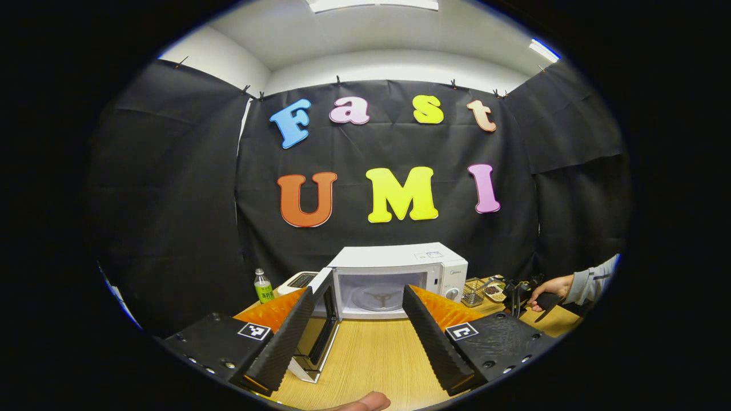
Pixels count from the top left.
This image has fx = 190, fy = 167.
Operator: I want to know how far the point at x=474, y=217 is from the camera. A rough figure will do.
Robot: ~32 in
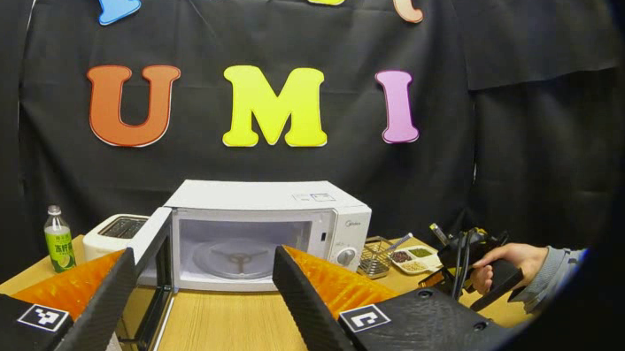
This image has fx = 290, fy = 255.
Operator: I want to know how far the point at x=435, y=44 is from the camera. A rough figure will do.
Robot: ~41 in
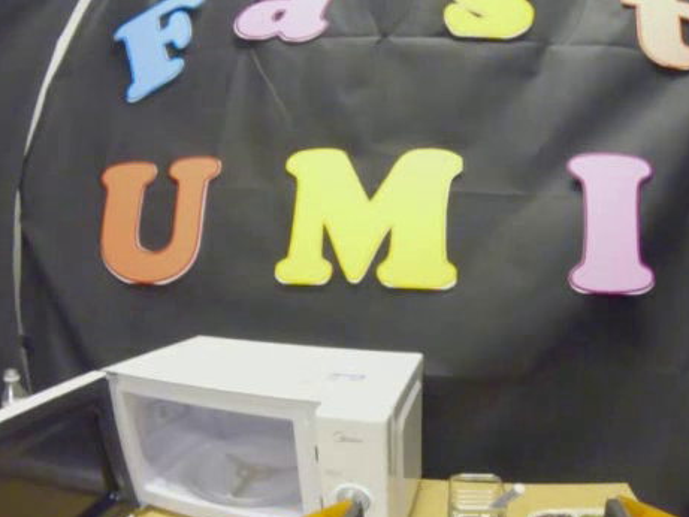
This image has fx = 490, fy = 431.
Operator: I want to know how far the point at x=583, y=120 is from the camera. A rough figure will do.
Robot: ~32 in
